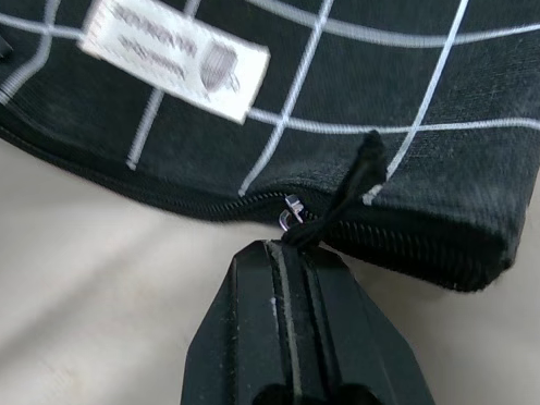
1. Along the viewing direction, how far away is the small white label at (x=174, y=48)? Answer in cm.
approximately 12.0 centimetres
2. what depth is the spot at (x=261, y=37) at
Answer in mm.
approximately 123 millimetres
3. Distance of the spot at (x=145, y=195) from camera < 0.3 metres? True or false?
true
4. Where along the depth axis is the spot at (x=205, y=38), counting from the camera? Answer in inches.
approximately 4.8 inches
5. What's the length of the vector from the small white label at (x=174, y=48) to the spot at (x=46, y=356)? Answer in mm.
approximately 90 millimetres
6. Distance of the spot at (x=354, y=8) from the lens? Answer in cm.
approximately 12.8 centimetres
